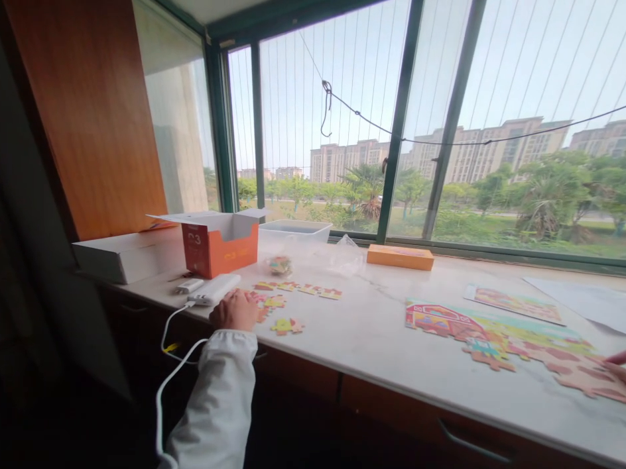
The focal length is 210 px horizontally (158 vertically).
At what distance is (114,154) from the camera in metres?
0.683

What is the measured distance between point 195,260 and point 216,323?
0.344 m

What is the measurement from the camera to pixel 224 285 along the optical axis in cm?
56.3

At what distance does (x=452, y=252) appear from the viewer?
940 millimetres

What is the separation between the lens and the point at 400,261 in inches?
30.75

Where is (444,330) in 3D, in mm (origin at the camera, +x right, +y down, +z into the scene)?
(267, 258, 439)

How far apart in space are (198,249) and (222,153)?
0.876 m

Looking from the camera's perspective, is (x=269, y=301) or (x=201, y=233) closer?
(x=269, y=301)

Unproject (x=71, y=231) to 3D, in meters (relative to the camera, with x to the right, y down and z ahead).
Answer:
(-0.812, -0.014, 0.689)

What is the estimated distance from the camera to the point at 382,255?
0.793m

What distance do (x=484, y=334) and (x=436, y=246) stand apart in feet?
2.022

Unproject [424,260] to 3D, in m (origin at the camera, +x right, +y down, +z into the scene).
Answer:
(0.410, 0.129, 0.784)

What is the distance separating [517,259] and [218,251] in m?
1.161

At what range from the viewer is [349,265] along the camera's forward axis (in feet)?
2.543

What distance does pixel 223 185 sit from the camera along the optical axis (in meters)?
1.240

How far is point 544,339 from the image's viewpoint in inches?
16.91

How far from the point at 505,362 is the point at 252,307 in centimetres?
45.6

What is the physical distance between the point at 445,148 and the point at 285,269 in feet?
2.962

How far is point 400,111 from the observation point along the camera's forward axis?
799mm
